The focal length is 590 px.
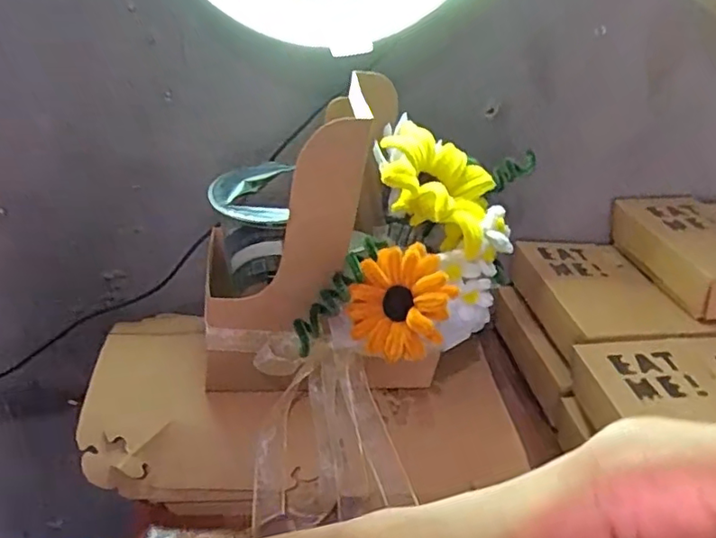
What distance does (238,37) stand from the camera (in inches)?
17.33

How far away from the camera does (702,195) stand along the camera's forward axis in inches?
23.83

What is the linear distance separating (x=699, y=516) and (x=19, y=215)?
0.526m

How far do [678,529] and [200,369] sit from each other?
406 millimetres

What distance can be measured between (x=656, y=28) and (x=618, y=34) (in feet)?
0.125

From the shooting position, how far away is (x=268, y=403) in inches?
17.67

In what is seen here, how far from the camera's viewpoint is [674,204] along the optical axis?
0.602 metres

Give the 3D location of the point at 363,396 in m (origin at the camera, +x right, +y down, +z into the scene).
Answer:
(0.005, 0.106, 0.486)

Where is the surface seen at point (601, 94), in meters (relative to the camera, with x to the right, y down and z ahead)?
(0.233, -0.168, 0.564)

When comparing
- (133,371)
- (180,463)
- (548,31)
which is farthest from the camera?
(548,31)

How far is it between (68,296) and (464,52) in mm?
420

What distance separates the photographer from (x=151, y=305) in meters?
0.545

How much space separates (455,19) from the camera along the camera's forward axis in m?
0.460

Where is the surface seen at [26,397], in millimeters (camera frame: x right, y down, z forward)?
(-330, 128, 581)

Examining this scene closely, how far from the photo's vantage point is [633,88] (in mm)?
569

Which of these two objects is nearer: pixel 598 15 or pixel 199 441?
pixel 199 441

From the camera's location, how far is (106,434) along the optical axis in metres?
0.412

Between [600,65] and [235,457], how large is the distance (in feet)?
1.545

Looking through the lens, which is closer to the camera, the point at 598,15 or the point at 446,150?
the point at 446,150

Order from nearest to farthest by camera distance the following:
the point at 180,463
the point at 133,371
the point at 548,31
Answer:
1. the point at 180,463
2. the point at 133,371
3. the point at 548,31

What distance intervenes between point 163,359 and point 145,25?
0.841 ft

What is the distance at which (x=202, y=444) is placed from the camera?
41.9cm

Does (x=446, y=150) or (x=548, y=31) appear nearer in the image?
(x=446, y=150)
